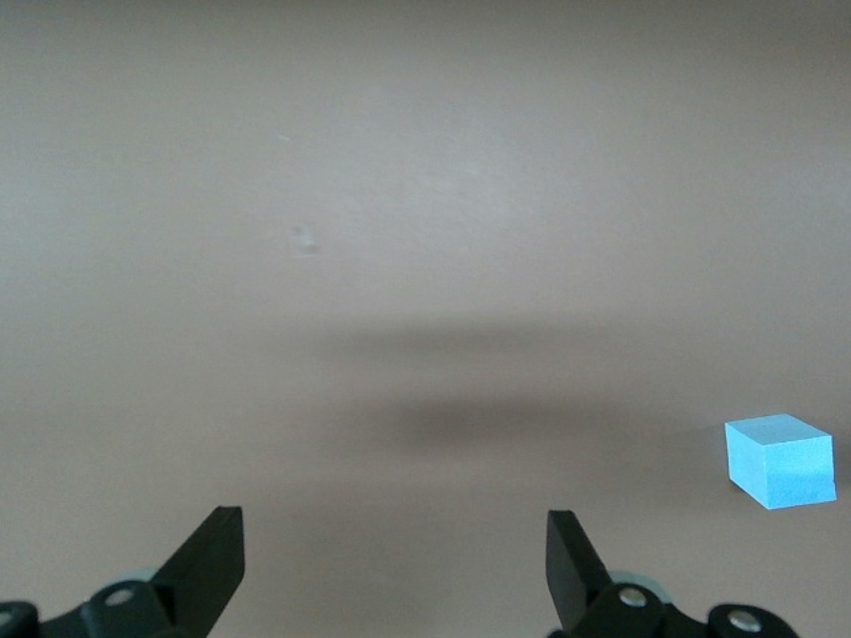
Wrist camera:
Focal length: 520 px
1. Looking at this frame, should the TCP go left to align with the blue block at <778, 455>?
no
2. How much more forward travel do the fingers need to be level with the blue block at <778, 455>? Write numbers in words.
twenty-seven centimetres
